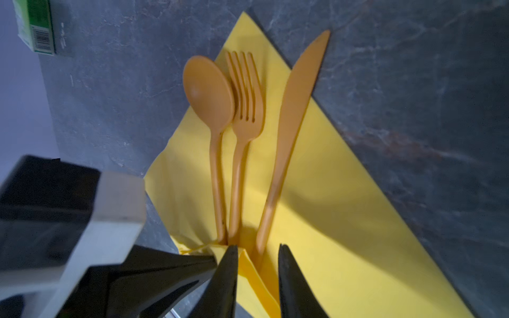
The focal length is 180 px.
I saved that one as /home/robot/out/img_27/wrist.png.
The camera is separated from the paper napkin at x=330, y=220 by 104 mm.
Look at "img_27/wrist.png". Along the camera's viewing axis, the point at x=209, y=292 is 66 mm out.
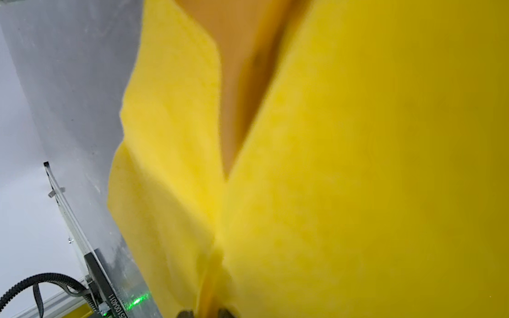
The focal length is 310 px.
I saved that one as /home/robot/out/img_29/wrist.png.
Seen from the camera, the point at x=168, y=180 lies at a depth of 93 mm.
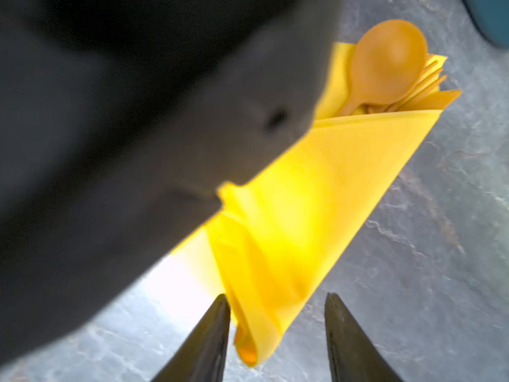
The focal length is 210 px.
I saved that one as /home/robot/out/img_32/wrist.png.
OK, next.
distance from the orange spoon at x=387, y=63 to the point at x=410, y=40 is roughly 16 mm
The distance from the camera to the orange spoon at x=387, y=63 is 113 mm.
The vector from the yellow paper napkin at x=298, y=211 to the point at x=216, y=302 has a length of 57 mm.
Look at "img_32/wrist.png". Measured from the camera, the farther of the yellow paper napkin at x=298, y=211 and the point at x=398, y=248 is the point at x=398, y=248.
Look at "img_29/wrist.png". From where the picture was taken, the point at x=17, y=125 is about 434 mm away.
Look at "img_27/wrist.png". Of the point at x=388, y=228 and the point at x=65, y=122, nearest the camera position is the point at x=388, y=228.
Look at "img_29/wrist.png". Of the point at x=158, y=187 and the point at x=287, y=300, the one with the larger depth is the point at x=158, y=187.
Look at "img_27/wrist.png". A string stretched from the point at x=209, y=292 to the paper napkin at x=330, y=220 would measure 72 mm.
